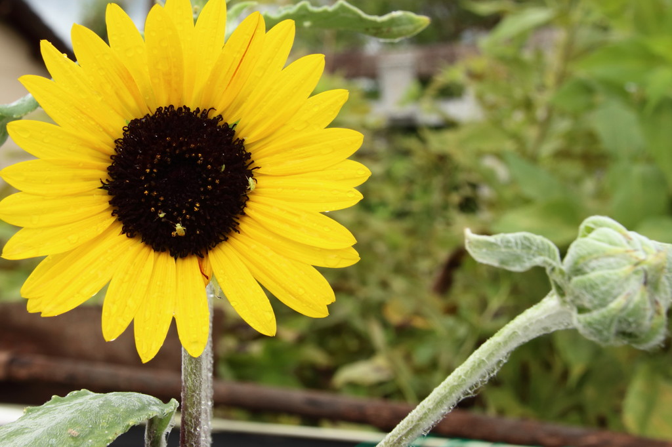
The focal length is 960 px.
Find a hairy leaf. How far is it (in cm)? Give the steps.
Pixel: (512, 250)
Edge pixels: (466, 245), (559, 255)
Size in pixels = sqrt((559 - 466)^2 + (255 - 245)^2) = 94 px
Actual size ≈ 2.4 cm
Depth = focal length * actual size / size in pixels = 960 * 2.4 / 94 = 24.5 cm
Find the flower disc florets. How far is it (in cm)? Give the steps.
Pixel: (179, 180)
Edge pixels: (171, 105), (185, 255)
Size in pixels = sqrt((185 - 171)^2 + (255 - 105)^2) = 151 px
Actual size ≈ 3.8 cm
Depth = focal length * actual size / size in pixels = 960 * 3.8 / 151 = 24.2 cm
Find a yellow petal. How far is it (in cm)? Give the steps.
Pixel: (299, 248)
Edge pixels: (239, 228), (354, 263)
Size in pixels = sqrt((354 - 239)^2 + (263 - 228)^2) = 120 px
Actual size ≈ 2.9 cm
Depth = focal length * actual size / size in pixels = 960 * 2.9 / 120 = 23.2 cm
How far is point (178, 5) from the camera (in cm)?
21.5
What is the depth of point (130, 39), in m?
0.22
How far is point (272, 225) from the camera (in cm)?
23.4
